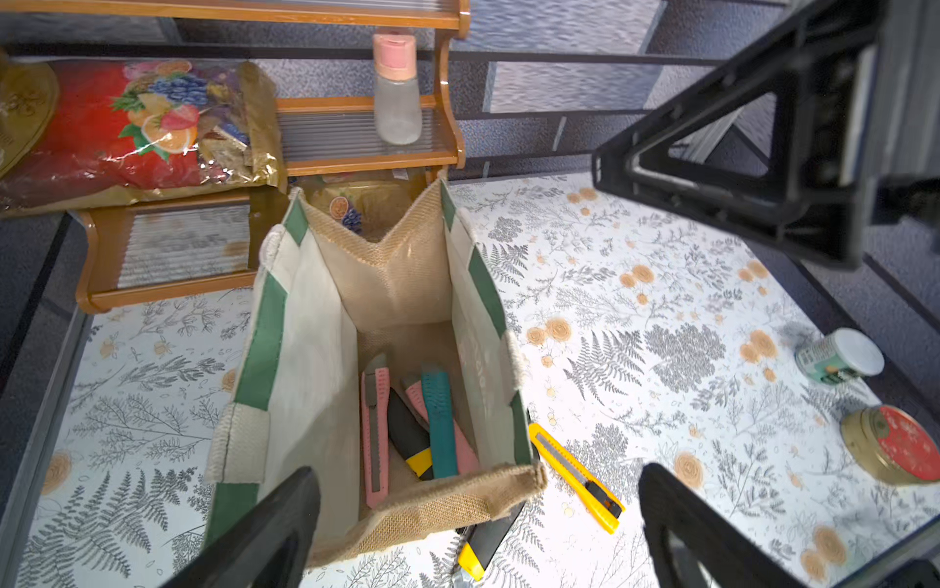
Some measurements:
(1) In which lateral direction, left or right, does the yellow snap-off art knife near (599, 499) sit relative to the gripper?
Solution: It's right for the yellow snap-off art knife near (599, 499).
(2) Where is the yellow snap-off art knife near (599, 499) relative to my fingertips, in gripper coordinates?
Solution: Using the gripper's own axes, the move from the fingertips to the yellow snap-off art knife near (599, 499) is 14.6cm to the right, 29.2cm down and 18.2cm forward.
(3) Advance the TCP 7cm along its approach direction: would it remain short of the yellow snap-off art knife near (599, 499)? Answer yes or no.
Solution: yes
